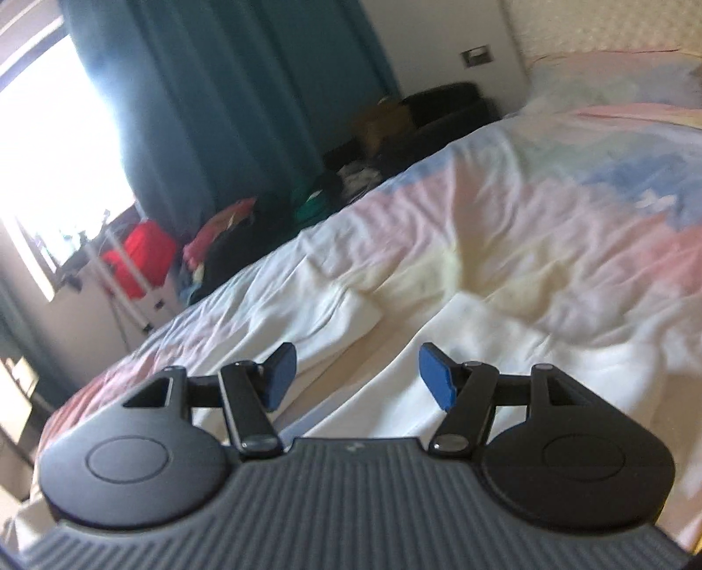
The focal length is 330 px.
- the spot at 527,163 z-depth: 55 centimeters
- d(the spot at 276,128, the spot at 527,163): 132 centimeters
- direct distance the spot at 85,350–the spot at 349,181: 171 centimeters
